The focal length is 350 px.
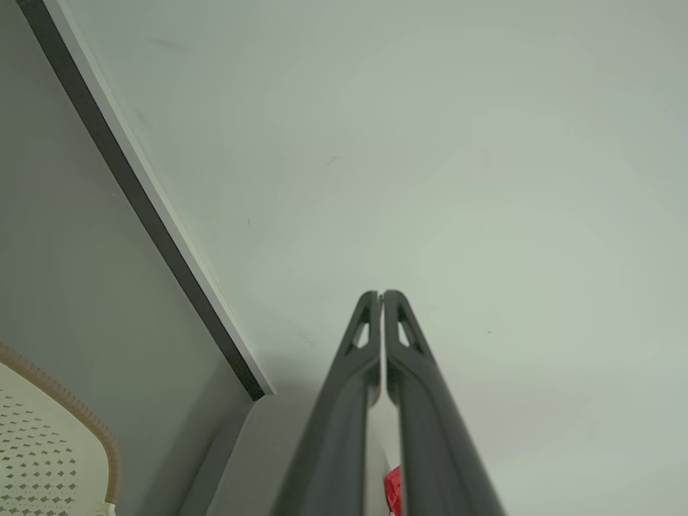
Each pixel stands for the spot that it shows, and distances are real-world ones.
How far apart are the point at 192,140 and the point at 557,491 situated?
4.400ft

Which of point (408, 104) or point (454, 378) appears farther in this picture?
point (454, 378)

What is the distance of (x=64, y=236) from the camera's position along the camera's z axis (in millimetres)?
528

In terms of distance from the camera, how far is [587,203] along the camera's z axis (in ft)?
1.768

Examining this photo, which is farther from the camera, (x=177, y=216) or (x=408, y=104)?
(x=177, y=216)

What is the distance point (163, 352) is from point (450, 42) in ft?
2.277

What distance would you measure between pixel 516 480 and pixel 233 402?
2.805 ft

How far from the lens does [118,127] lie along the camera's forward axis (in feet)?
1.896

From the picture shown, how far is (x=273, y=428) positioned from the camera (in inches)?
25.80

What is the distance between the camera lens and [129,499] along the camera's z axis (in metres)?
0.539

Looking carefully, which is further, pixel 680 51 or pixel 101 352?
pixel 101 352

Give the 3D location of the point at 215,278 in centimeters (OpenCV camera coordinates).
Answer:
(-25.7, 4.1, 72.4)

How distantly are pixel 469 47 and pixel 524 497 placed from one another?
4.091 ft

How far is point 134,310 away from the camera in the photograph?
0.621 metres

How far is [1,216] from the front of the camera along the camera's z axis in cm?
45.3

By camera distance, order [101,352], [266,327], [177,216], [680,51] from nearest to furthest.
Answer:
1. [680,51]
2. [101,352]
3. [177,216]
4. [266,327]

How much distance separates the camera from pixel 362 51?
0.482 metres

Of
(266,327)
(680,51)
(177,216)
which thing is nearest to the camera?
(680,51)

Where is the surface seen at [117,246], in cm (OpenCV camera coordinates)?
(-37.9, -1.8, 61.1)

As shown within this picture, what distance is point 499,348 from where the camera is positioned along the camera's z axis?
2.358 feet

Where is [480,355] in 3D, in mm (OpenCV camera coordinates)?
(299, 214, 737)

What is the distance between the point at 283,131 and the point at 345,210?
0.515ft

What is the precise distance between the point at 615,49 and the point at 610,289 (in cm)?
40.5
